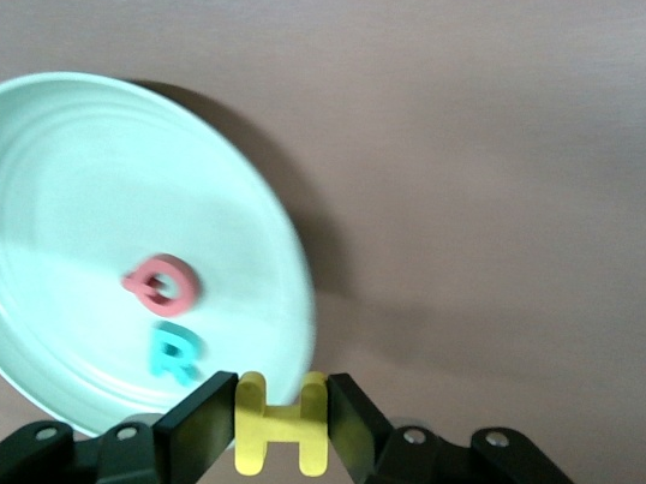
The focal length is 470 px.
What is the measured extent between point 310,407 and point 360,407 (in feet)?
0.06

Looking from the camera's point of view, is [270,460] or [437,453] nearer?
[437,453]

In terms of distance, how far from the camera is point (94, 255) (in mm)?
240

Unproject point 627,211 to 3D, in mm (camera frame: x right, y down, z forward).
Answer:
(121, -12, 187)

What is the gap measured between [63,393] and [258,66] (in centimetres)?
21.5

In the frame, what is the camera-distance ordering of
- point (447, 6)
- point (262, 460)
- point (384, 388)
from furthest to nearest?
point (384, 388) > point (447, 6) > point (262, 460)

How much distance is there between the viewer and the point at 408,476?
9.8 cm

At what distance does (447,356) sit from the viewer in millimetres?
228

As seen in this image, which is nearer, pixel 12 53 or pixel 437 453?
pixel 437 453

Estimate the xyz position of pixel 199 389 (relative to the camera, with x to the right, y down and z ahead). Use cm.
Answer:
(-3.8, 4.5, 14.3)

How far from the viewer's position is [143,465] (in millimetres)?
98

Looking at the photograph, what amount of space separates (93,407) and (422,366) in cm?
18.8

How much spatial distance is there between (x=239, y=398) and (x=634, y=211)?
167 millimetres

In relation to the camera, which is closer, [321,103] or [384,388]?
[321,103]

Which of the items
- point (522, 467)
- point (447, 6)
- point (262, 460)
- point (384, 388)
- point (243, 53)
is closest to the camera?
point (522, 467)

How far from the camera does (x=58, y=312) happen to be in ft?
0.85

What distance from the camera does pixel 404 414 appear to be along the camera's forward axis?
248 millimetres

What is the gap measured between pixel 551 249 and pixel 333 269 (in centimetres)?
9.5

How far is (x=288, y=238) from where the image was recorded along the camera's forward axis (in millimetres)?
185

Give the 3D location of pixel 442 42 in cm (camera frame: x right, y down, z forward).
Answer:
(4.5, -7.6, 17.5)

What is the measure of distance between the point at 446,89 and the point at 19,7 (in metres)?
0.19

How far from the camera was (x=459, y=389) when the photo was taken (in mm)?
235

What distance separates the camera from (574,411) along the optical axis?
227 mm
